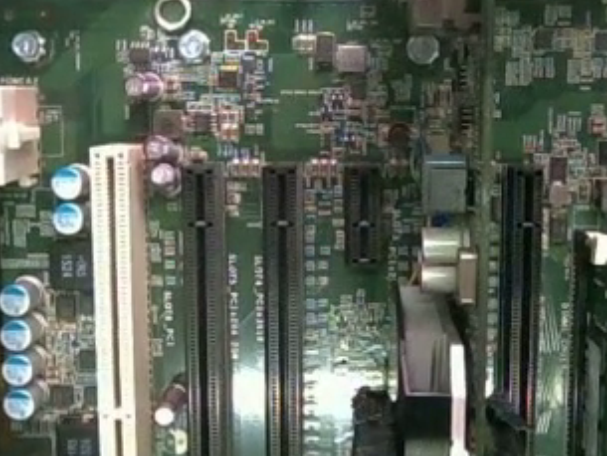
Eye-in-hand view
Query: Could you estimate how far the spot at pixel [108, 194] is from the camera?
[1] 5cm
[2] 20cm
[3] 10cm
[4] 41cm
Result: [2] 20cm
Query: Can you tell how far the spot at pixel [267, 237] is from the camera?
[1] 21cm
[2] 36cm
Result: [1] 21cm
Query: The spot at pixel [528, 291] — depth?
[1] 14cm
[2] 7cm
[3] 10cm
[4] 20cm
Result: [4] 20cm
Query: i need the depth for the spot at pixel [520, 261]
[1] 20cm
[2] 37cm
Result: [1] 20cm
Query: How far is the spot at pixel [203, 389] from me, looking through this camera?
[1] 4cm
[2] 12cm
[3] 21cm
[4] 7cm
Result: [3] 21cm
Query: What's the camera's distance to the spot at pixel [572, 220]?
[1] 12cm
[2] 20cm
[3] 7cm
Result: [2] 20cm
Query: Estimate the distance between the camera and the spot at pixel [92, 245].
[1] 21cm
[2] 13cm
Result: [1] 21cm
